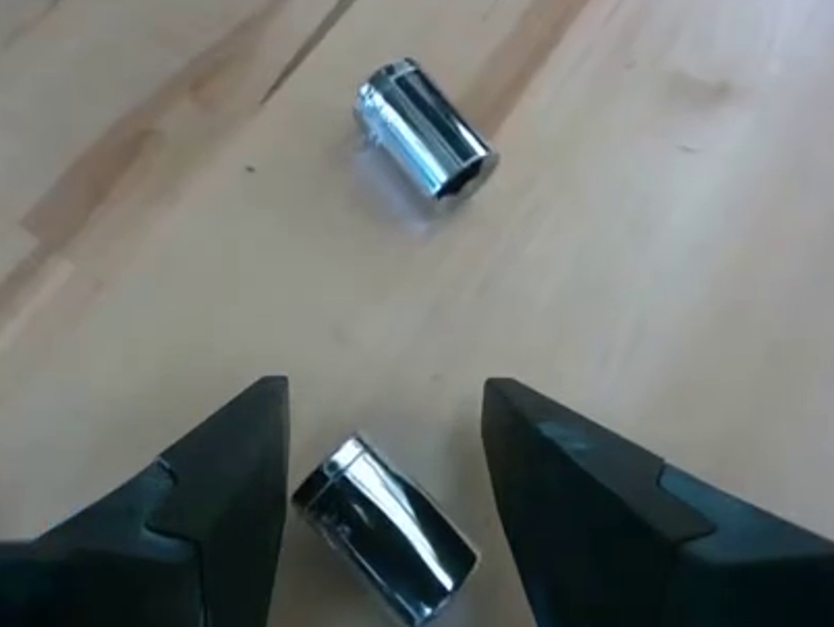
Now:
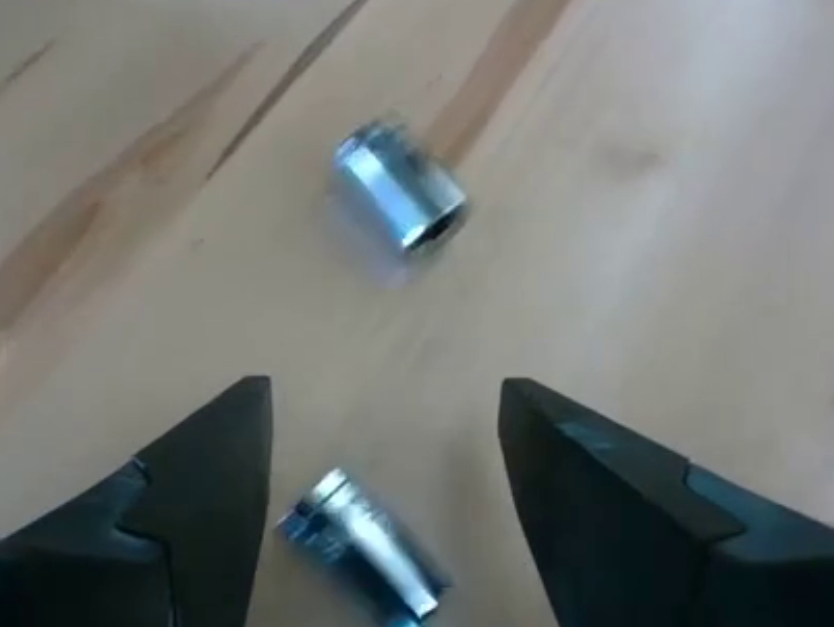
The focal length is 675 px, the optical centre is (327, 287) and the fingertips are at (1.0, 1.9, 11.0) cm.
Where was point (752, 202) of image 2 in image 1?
[830, 141]
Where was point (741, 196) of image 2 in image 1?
[819, 135]
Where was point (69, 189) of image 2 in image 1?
[115, 118]
